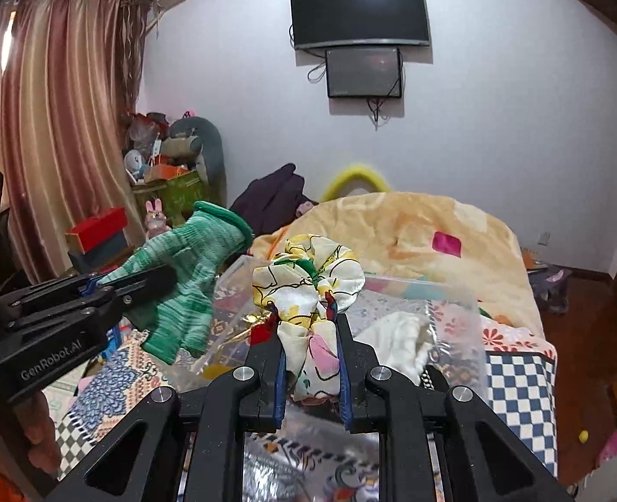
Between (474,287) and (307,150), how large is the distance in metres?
1.28

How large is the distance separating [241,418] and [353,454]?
0.536 ft

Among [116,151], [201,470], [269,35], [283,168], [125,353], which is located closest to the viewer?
[201,470]

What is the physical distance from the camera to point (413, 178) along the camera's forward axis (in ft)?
4.60

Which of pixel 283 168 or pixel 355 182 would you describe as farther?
pixel 355 182

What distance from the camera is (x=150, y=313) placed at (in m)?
0.14

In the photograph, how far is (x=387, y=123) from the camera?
1300mm

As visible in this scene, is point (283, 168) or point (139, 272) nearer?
point (139, 272)

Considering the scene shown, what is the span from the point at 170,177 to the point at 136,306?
1.55 m

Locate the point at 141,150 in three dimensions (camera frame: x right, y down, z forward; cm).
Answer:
(-121.5, -74.0, 157.5)

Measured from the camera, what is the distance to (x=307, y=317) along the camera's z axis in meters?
0.11

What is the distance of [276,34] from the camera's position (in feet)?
3.92

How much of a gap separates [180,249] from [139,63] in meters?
2.31

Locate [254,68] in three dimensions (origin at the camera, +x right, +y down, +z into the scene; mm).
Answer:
(-329, -1121, 1344)

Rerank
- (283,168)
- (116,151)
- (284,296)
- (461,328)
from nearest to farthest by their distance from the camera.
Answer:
(284,296) < (461,328) < (283,168) < (116,151)

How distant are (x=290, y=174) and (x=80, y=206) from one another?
143.8 centimetres

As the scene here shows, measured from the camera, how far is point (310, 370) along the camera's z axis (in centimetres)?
9.5

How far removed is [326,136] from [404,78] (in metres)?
0.56

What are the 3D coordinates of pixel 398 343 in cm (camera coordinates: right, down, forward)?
(6.6, 6.7, 18.0)

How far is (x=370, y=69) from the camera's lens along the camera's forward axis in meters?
1.12

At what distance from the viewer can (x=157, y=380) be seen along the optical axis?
24.1 cm

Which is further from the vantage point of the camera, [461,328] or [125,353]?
[125,353]

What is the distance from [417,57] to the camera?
105.1 centimetres
